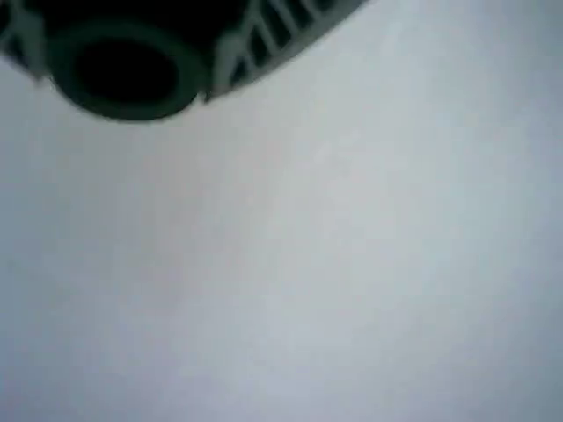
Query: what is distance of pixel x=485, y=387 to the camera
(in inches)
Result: approximately 8 inches
